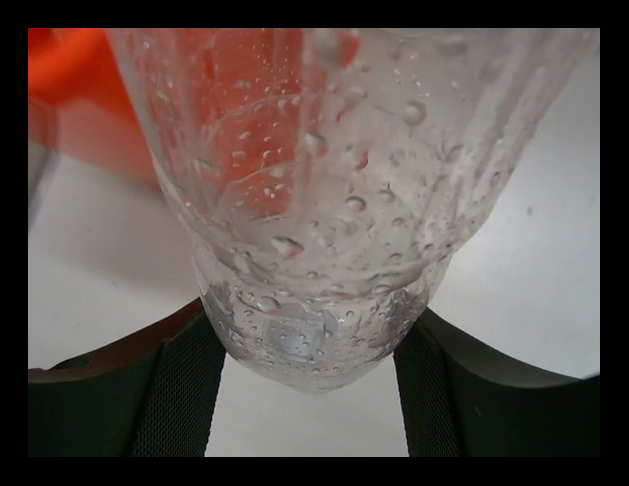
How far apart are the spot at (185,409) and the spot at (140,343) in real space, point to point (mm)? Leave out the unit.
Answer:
24
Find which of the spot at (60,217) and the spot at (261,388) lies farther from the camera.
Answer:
spot at (60,217)
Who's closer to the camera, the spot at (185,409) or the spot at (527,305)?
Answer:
spot at (185,409)
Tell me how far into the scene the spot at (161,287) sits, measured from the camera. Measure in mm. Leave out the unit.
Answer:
582
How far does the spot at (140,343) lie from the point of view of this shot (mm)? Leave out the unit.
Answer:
92
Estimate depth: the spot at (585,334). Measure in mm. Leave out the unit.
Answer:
442
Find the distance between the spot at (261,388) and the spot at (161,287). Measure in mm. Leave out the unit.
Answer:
208
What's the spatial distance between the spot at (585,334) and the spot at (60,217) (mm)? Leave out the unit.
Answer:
764
